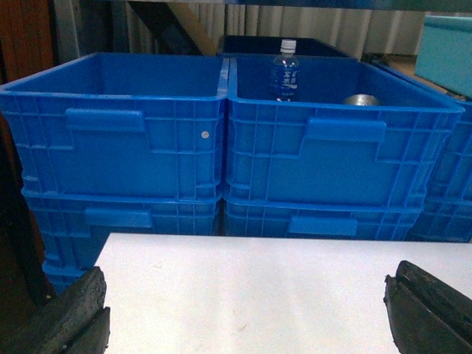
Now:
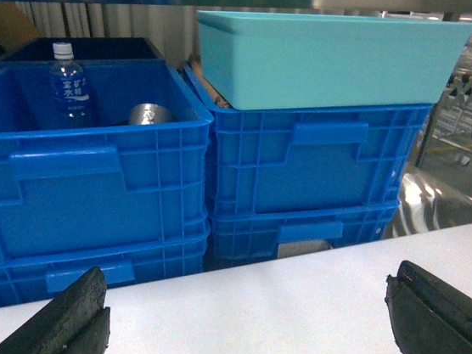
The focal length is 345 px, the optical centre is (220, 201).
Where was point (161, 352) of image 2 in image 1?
hidden
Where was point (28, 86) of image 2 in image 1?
[245, 73]
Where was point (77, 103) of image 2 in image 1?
[289, 90]
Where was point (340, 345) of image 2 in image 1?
out of view
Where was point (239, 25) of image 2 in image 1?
out of view
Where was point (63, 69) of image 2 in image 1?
[284, 61]
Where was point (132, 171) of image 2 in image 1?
[385, 144]
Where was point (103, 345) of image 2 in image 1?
on the gripper
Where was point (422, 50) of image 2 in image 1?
out of view
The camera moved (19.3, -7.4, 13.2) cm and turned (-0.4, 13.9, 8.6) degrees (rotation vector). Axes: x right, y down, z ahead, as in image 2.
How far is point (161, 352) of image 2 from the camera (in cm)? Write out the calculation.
Same point in image 1: hidden, so can't triangulate
Depth by eye ≈ 36.6 cm
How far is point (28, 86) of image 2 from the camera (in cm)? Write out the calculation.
Same point in image 1: (245, 73)
Lens distortion: small
With the camera's turn undone = (245, 73) rotated by (0.4, -13.9, -8.6) degrees = (141, 72)
Parallax in x = 141 − 28 = 113 px
Pixels from centre = 141 − 220 = -79 px
Depth = (focal length × move right − pixels from centre × move ahead) ÷ parallax = (345 × 19.3 − (-79) × 13.2) ÷ 113 = (6658.5 − (-1042.8)) ÷ 113 = 7701.3 ÷ 113 = 68.2 cm
